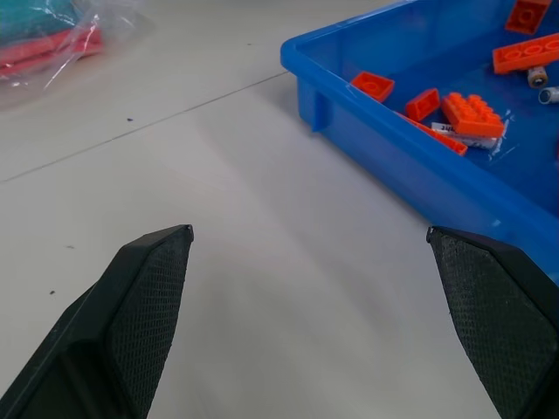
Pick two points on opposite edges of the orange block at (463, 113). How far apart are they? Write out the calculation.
Real size ≈ 3.9 cm
Edge pixels: (442, 111), (500, 118)
Size in pixels = √((500 − 442)² + (118 − 111)²) = 58 px
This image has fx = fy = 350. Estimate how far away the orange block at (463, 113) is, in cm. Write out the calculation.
Distance = focal length × real size ÷ size in pixels = 350 × 3.9 ÷ 58 = 23.5 cm
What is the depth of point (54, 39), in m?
0.30
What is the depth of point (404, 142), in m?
0.17
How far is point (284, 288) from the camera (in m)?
0.18
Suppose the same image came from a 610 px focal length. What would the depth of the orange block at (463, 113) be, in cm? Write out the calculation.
Distance = focal length × real size ÷ size in pixels = 610 × 3.9 ÷ 58 = 41.0 cm
